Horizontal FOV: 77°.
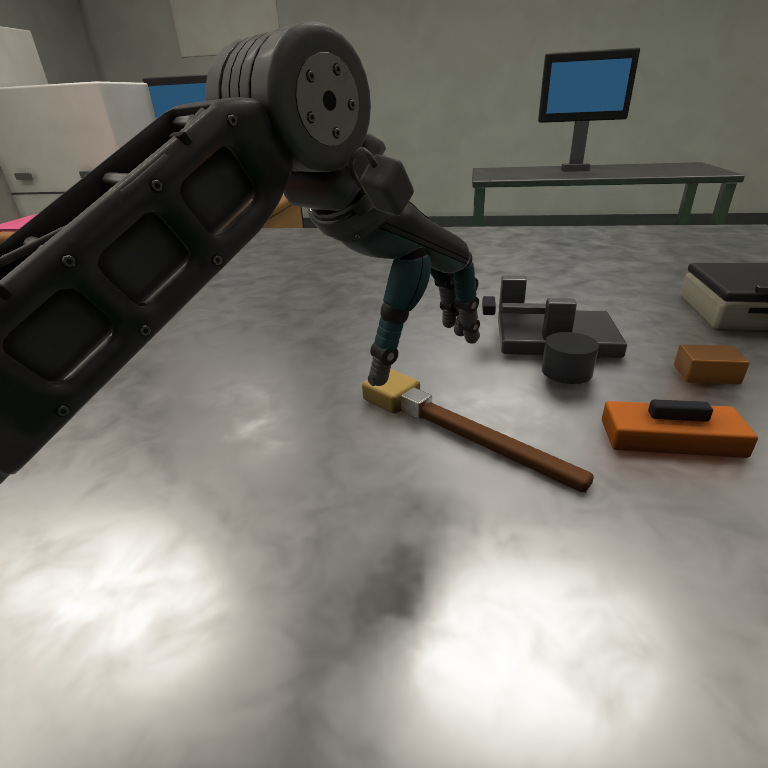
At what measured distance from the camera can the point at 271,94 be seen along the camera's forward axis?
238 mm

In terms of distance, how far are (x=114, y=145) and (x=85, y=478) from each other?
125.89 inches

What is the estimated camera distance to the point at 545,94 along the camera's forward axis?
292.2 centimetres

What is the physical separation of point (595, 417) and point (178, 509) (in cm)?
48.7

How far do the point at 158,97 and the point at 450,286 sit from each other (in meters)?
3.715

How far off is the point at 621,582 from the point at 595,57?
3.318m

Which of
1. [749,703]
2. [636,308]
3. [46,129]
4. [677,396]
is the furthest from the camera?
[46,129]

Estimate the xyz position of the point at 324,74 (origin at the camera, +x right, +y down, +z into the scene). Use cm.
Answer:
(-3.1, -16.1, 25.1)

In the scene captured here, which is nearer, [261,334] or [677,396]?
[677,396]

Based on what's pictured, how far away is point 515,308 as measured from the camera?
0.762m

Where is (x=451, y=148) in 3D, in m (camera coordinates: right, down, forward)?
(0.643, -2.242, 4.602)

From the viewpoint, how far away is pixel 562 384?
0.664m

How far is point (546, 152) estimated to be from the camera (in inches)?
176.98

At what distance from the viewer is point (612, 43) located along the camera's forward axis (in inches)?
158.12

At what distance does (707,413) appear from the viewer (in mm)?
520

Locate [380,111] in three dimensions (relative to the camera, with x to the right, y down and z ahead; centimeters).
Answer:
(-3.3, -255.8, 453.6)

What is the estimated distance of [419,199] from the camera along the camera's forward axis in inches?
192.22

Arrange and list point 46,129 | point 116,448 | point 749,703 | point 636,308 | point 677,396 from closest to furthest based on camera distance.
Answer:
point 749,703 < point 116,448 < point 677,396 < point 636,308 < point 46,129

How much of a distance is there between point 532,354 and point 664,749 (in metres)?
0.521

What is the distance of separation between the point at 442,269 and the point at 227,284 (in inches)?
32.63

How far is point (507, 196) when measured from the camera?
4.740 meters

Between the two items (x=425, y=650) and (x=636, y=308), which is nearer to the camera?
(x=425, y=650)

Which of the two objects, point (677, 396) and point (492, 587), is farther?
point (677, 396)
